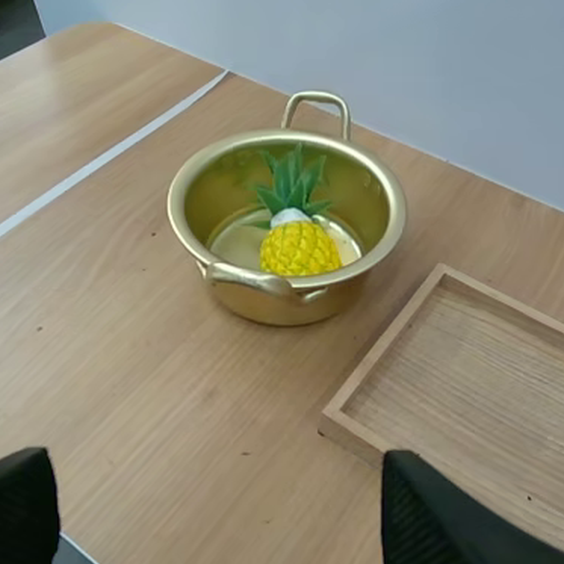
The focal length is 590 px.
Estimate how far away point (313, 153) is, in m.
0.459
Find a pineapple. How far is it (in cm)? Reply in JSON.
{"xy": [300, 247], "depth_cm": 39.9}
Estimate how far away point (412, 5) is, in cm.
47.5
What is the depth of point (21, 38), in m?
2.039
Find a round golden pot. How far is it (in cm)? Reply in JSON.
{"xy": [212, 194], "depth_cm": 45.5}
